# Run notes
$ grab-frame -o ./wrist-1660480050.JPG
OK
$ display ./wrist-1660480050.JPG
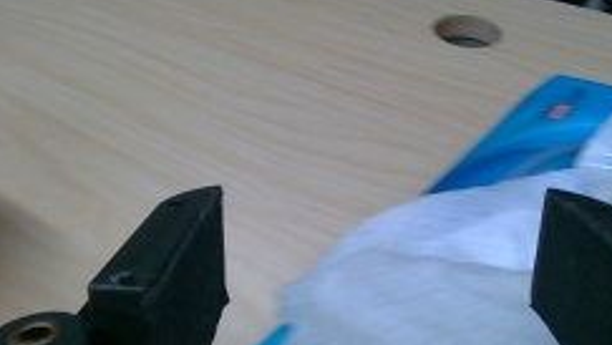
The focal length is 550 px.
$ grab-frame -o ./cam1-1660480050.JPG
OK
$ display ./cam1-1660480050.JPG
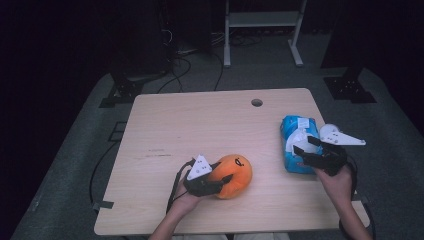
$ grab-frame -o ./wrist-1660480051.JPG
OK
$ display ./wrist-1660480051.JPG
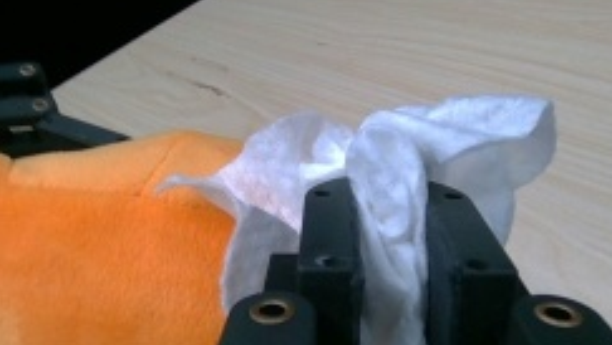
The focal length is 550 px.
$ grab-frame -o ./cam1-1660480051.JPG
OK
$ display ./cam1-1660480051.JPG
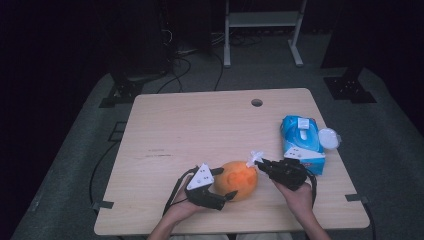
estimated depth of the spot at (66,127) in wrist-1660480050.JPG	316 mm
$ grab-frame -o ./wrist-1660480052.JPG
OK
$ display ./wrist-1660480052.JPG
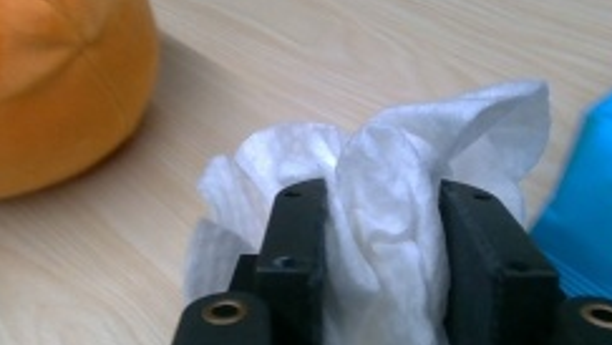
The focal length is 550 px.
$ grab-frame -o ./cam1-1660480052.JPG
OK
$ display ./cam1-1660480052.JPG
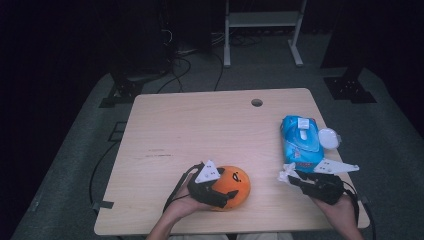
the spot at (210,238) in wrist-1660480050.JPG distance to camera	90 mm
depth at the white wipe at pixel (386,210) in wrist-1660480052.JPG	90 mm
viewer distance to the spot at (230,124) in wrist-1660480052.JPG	238 mm
